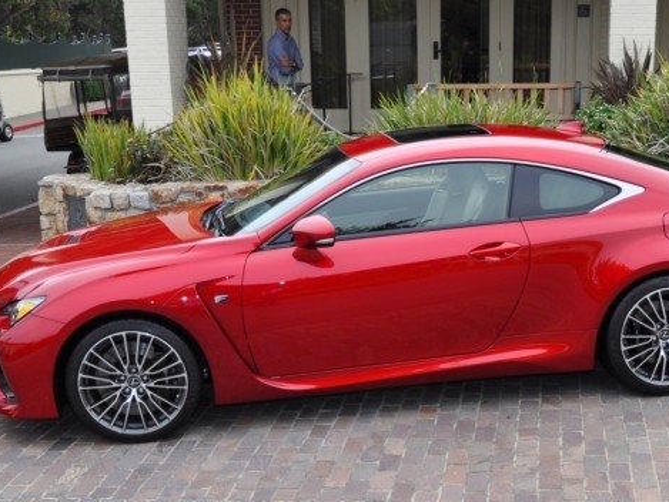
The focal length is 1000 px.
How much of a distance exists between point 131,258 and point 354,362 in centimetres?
128

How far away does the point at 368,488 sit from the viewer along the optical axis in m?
4.69

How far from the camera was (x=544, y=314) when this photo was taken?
5.32 meters

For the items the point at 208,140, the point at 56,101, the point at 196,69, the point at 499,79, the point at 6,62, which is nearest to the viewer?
the point at 208,140

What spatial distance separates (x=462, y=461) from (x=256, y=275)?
4.59 ft

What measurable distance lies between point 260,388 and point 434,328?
0.97 m

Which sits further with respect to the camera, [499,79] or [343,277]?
[499,79]

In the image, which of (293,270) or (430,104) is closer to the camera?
(293,270)

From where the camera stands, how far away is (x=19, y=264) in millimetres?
5607

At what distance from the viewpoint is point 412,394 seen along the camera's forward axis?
5821mm

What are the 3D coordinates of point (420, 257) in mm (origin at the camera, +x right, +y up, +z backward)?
(446, -33, -5184)

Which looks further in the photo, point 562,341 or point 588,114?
point 588,114

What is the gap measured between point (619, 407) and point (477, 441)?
0.90m

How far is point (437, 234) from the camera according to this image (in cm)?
525

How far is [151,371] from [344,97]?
1138 centimetres

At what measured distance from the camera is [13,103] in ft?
118

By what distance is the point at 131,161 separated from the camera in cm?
909

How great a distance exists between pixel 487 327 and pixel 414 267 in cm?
53

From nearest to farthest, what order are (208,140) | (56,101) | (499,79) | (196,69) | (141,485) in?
(141,485) → (208,140) → (196,69) → (499,79) → (56,101)

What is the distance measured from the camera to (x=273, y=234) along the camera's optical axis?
5239 millimetres

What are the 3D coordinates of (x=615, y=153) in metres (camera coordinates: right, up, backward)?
(1.60, 0.56, -5.61)

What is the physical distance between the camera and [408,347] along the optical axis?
17.3 feet

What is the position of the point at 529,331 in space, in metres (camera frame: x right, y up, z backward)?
(1.05, -0.44, -5.35)
